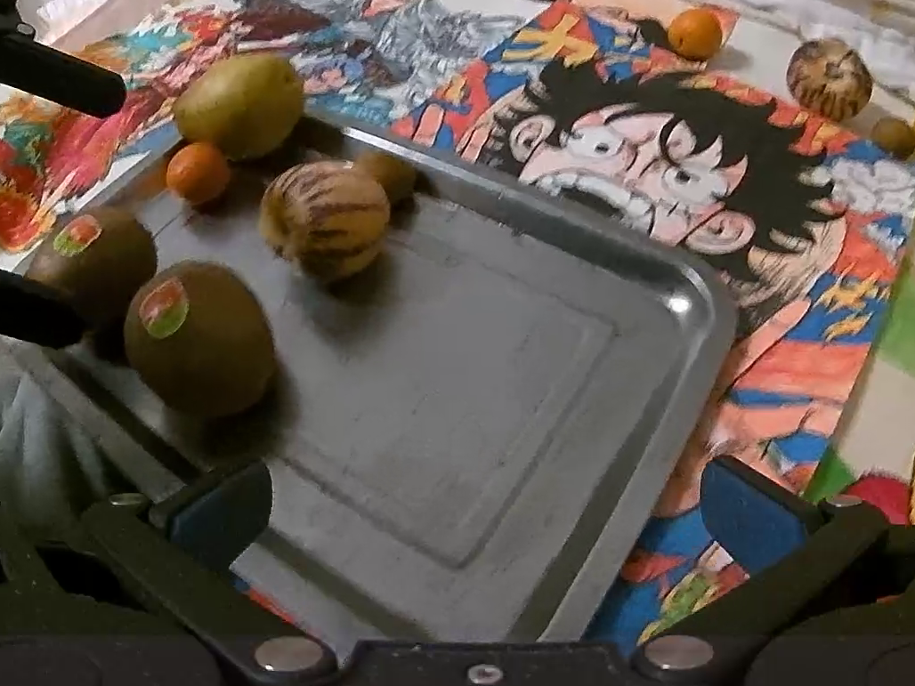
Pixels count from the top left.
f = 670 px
In a list sorted by increasing x-coordinate, would an object exactly at the image centre come after or before the small orange @ (198, 172)?

after

To put the green-yellow fruit @ (238, 105) dead centre, is aiming the camera a bit more to the left the correct fix?

yes

Which vertical line of a 3x3 composition grid lies farther from the small orange @ (198, 172): right or left?

right

